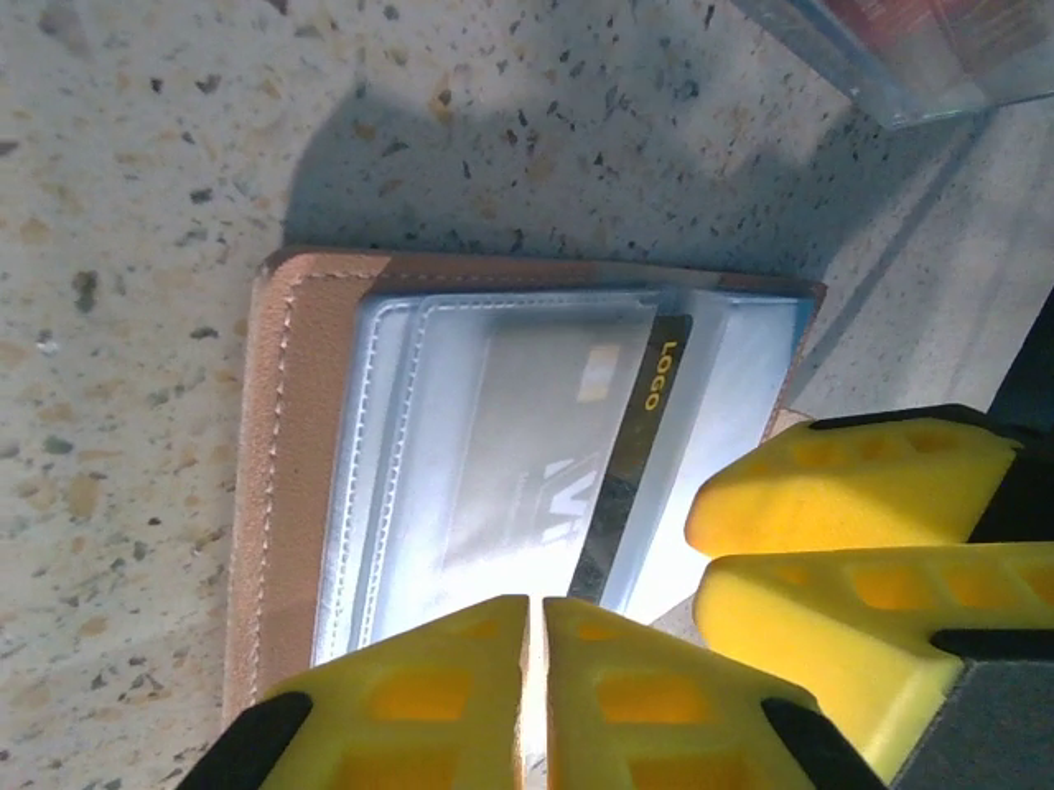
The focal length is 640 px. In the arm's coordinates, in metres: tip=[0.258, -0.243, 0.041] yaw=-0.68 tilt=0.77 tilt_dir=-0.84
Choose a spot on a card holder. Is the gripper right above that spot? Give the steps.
Card holder: at (272, 496)
Spot straight below the gripper: (446, 548)
Error right in the picture ≈ -0.022 m
Error up in the picture ≈ 0.023 m
Picture right, in the arm's axes = (cos(yaw), sin(yaw)) = (cos(-0.68), sin(-0.68)) = (0.778, -0.629)
Picture up, in the arm's axes = (-sin(yaw), cos(yaw)) = (0.629, 0.778)
Move = error right × picture right + error up × picture up = -0.022 × (0.778, -0.629) + 0.023 × (0.629, 0.778) = (-0.003, 0.032) m
Target = tip + move = (0.258, -0.243) + (-0.003, 0.032) = (0.255, -0.211) m
Distance to move = √((-0.003)² + 0.032²) = 0.032 m
Lined up (within 0.02 m)? 0.032 ≥ 0.02, so no
